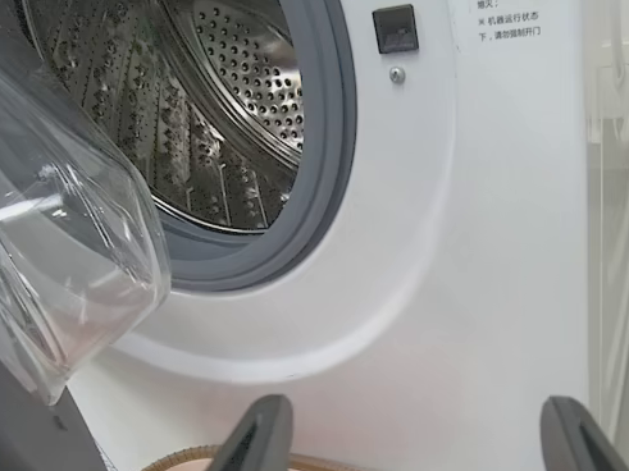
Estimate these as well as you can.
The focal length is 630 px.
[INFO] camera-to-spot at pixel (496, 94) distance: 31.9cm.
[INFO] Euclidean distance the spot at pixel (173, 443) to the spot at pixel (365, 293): 30.3cm.
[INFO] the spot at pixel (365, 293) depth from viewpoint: 43.8cm.
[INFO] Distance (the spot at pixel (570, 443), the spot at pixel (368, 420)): 40.8cm.
